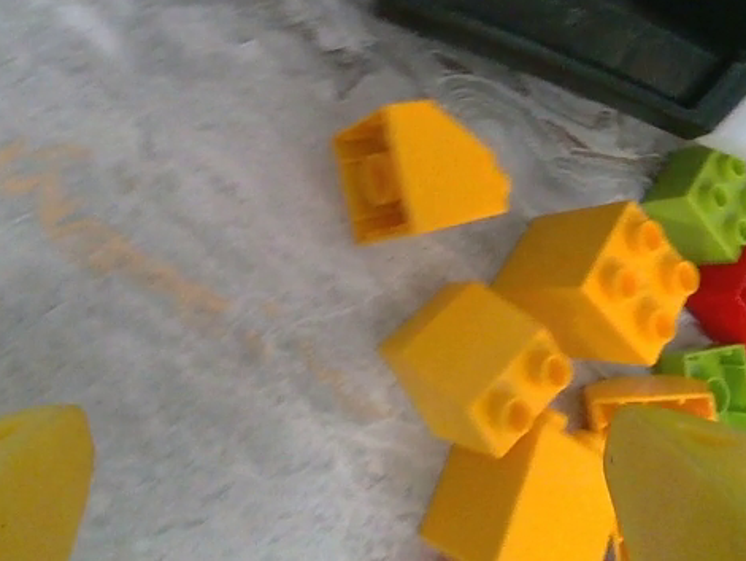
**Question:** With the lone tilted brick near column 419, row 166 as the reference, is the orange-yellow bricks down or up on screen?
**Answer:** down

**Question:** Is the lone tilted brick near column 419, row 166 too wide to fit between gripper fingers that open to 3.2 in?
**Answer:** no

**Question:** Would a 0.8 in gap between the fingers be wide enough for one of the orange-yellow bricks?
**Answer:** no

